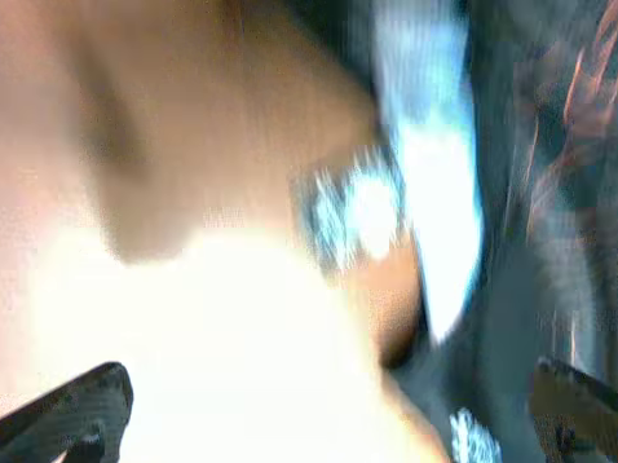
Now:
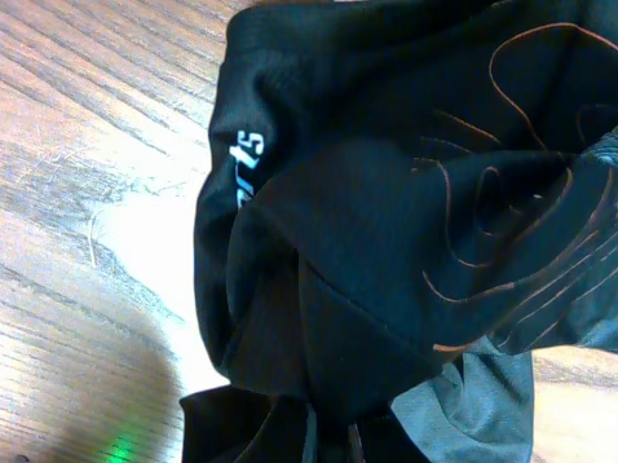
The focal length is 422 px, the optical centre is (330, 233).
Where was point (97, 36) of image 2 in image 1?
out of view
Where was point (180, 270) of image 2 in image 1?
out of view
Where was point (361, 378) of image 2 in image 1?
on the gripper
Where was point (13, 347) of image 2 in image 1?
out of view
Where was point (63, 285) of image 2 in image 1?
out of view
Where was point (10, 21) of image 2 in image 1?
out of view
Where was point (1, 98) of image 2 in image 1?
out of view
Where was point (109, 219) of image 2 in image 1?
out of view
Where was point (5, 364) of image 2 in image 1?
out of view
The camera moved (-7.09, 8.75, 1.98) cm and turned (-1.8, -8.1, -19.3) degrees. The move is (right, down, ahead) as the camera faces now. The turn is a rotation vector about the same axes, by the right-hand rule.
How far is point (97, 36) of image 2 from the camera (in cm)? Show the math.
Match in image 1: out of view, so can't triangulate
Estimated depth ~ 14.5 cm
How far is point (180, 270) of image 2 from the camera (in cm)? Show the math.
Match in image 1: out of view, so can't triangulate
Estimated depth ~ 17.6 cm
